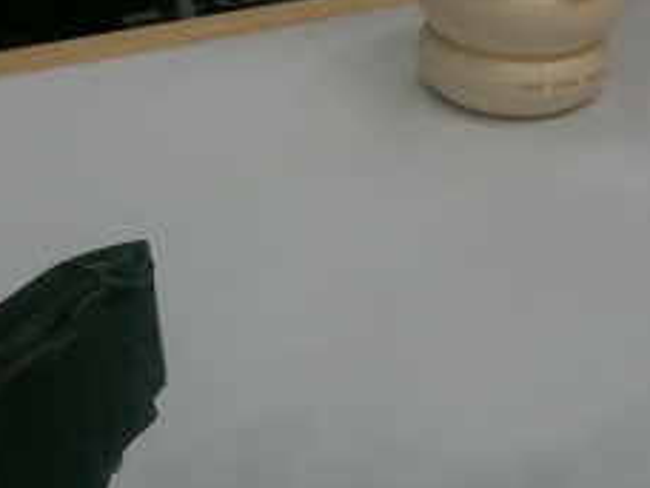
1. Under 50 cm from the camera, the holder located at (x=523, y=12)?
Yes.
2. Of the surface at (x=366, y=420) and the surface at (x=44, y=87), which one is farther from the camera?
The surface at (x=44, y=87).
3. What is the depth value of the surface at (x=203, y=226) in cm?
Roughly 25.8 cm.
